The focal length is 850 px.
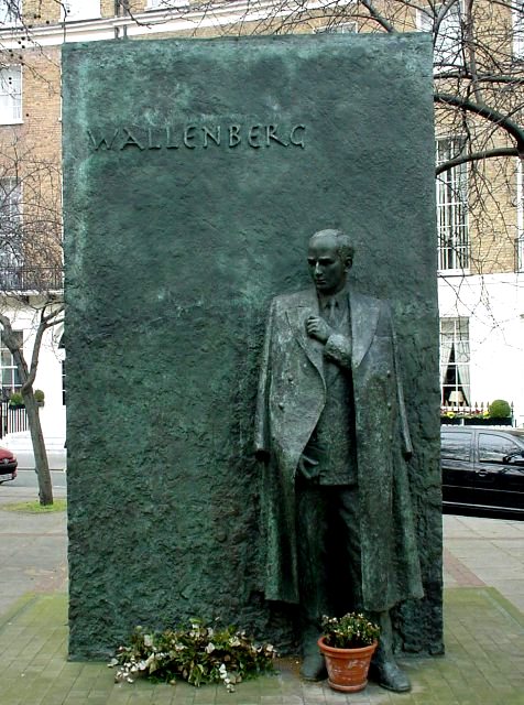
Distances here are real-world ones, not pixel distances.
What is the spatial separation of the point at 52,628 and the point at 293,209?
350 cm

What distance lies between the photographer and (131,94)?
5.72 metres

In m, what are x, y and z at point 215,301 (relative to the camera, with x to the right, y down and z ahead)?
(-0.31, -0.34, 5.67)

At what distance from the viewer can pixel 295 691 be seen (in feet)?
16.2

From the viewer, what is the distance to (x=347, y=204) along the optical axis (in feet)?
18.5

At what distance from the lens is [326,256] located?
16.7ft

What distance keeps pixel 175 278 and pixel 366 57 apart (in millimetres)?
1940

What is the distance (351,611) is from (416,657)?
65cm

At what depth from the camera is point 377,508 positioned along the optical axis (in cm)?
497

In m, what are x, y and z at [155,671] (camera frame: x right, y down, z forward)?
(-0.64, 1.93, 5.14)

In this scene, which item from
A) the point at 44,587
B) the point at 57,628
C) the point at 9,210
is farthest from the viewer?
the point at 9,210

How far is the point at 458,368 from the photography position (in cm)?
2488

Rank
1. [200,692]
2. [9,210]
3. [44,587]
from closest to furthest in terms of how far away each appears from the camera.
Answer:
1. [200,692]
2. [44,587]
3. [9,210]

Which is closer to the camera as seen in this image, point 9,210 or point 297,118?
point 297,118

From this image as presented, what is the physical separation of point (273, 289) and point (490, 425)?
18.4 metres

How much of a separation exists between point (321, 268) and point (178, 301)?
1079 mm

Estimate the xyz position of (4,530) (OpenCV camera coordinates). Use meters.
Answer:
(-3.76, 2.60, 12.42)

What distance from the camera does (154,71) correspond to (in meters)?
5.71

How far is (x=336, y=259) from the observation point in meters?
5.12

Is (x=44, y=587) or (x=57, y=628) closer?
(x=57, y=628)

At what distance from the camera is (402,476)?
17.0 ft

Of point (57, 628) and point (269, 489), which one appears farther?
point (57, 628)

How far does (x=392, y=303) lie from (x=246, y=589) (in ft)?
6.96
